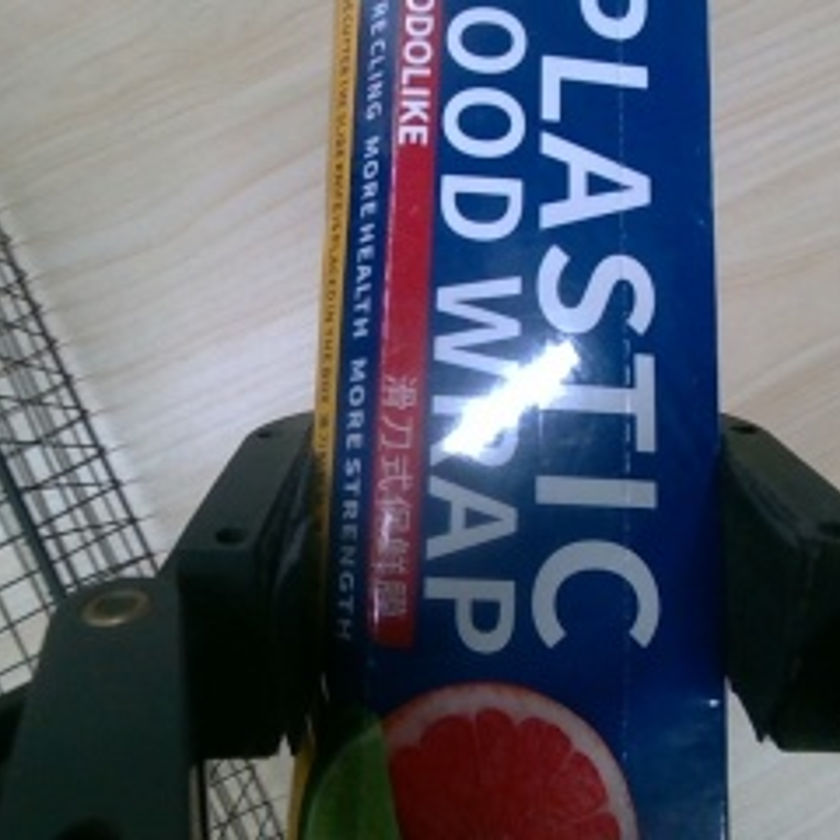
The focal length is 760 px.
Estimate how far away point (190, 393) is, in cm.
25.9
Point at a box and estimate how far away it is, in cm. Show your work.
Pixel: (516, 442)
Opposite edges: (319, 422), (715, 414)
Span in pixels = √((715 - 319)² + (422 - 414)²) = 396 px
Real span ≈ 4.4 cm
Depth = focal length × real span / span in pixels = 760 × 4.4 / 396 = 8.4 cm
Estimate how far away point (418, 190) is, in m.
0.09
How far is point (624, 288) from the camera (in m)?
0.09
